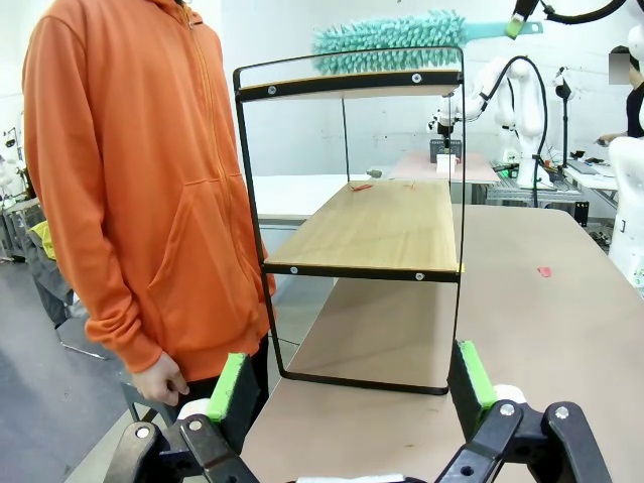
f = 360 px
Q: What distance separates the point at (511, 339) from the camera?
Options: 0.2 metres | 0.5 metres
A: 0.5 metres
Q: Give me the range from the camera to the point at (547, 87).
Options: 2.8 metres | 4.2 metres
A: 2.8 metres
Q: For this image, determine the depth of the point at (341, 343).
Options: 0.5 metres | 0.2 metres | 1.0 metres | 2.0 metres
A: 0.5 metres
Q: Could you figure out which of the point at (264, 135) and the point at (532, 128) is farther away?
Options: the point at (264, 135) | the point at (532, 128)
A: the point at (264, 135)
Q: what depth is the point at (610, 100) at
Options: 11.0 metres | 5.3 metres | 2.6 metres
A: 2.6 metres
Q: distance camera the point at (248, 160)
Options: 0.3 metres | 0.7 metres
A: 0.3 metres
